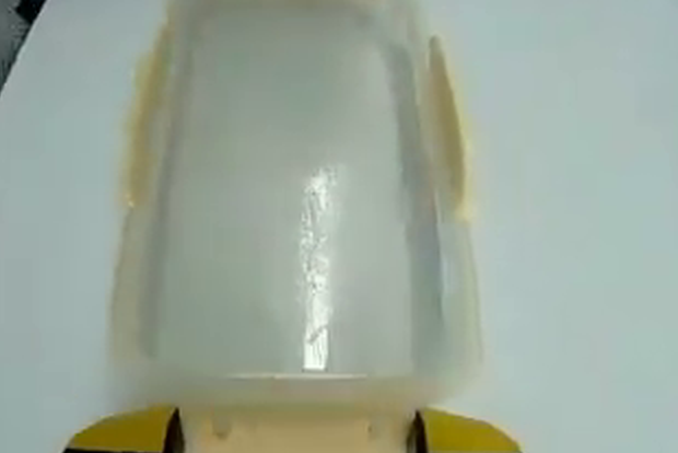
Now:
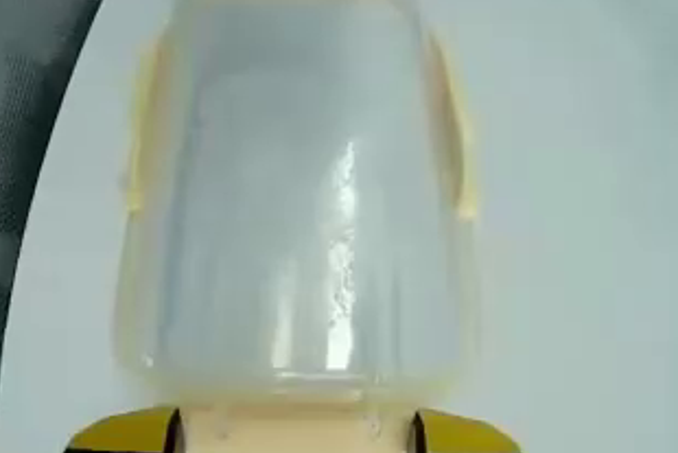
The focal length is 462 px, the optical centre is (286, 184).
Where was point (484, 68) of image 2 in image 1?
[635, 351]
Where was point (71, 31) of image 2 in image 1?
out of view
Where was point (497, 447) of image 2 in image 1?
on the gripper
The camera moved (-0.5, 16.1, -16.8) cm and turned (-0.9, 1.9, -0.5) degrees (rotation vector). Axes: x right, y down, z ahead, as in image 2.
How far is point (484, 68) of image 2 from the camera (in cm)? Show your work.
In image 1: (635, 351)
Lens distortion: too large to triangulate
Depth ~ 32.4 cm
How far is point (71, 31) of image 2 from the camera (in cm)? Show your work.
In image 1: out of view, so can't triangulate
Depth ~ 32.4 cm
